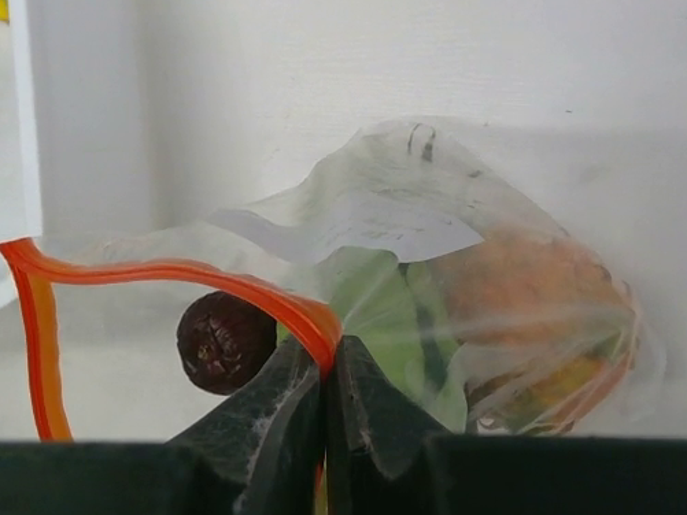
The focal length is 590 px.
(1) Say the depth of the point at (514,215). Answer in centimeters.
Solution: It's about 35.6 cm away.
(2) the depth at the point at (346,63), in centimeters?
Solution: It's roughly 41.6 cm from the lens.
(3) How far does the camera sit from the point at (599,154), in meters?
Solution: It's 0.359 m away.
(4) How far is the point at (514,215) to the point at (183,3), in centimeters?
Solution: Roughly 30.2 cm in a straight line.
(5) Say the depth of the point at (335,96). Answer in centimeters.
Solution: Somewhere near 41.7 cm.
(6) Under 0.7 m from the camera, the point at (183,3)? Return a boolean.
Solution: True
